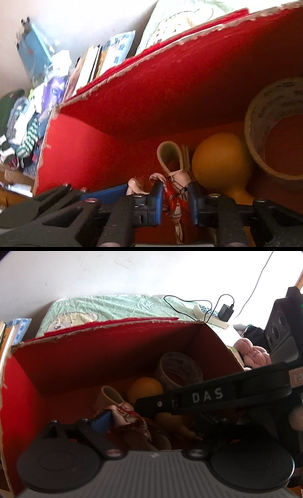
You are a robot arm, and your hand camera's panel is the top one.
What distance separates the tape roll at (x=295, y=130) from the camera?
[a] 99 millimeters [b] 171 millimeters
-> [b] 171 millimeters
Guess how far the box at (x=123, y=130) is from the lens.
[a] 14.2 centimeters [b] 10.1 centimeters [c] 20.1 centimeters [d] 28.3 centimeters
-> [d] 28.3 centimeters
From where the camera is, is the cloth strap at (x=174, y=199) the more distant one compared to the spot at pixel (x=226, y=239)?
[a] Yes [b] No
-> [a] Yes
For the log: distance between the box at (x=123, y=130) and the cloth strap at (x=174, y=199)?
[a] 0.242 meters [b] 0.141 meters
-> [b] 0.141 meters
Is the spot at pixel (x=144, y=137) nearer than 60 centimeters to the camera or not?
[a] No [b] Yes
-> [b] Yes
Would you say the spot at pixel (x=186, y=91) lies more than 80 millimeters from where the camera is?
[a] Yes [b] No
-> [a] Yes
